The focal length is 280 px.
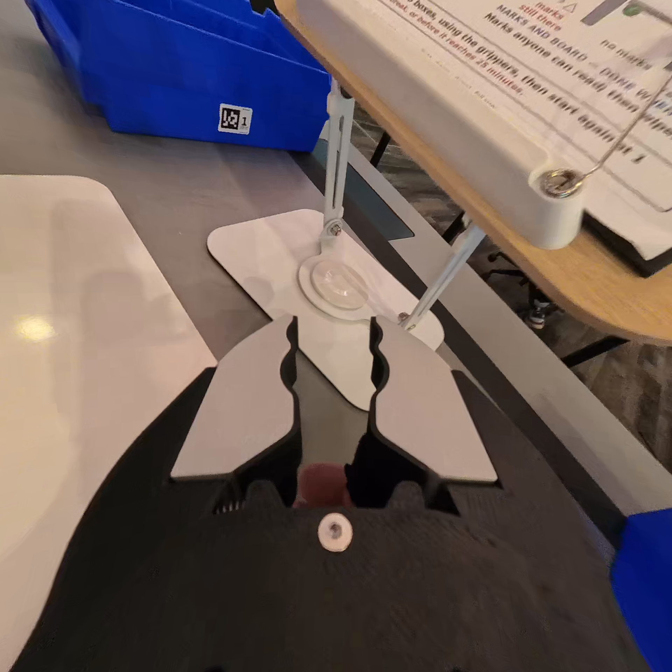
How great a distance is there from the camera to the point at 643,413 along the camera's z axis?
203.5 centimetres

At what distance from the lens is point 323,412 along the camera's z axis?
0.209m

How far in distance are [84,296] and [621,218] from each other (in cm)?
28.2

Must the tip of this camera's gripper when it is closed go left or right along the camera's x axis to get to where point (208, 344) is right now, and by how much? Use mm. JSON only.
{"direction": "left", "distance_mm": 91}

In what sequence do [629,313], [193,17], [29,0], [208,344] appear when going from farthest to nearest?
[193,17] > [29,0] > [208,344] > [629,313]

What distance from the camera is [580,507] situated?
0.257 metres

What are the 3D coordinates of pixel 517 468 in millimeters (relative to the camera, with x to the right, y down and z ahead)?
(42, 31, 65)

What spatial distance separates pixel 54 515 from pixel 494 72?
0.283m

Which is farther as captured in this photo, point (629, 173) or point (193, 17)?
point (193, 17)

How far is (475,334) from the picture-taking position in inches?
13.71

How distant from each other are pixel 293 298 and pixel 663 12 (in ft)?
0.803

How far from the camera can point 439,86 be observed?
0.115 metres

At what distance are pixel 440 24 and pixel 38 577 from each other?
1.027 ft

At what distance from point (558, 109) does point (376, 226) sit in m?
0.291

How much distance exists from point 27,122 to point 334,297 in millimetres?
312

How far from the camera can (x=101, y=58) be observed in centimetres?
23.8

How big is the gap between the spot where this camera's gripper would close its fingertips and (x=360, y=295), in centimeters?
14.5

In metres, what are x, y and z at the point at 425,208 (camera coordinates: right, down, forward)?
(0.803, -1.150, 2.541)

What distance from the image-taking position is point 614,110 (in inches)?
4.44

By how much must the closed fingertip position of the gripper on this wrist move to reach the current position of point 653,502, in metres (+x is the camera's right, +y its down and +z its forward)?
(0.340, 0.186, 0.157)

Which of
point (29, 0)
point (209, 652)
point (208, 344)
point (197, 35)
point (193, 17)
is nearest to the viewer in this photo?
point (209, 652)

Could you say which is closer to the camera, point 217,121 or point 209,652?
point 209,652

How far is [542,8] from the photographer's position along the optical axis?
0.132 metres

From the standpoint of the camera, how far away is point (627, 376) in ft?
7.459

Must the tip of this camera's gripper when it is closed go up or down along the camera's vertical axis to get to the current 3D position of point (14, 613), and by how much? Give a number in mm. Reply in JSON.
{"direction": "down", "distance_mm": 115}

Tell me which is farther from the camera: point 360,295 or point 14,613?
point 360,295

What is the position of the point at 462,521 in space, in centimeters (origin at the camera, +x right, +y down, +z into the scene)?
(2.3, 3.4, 5.2)
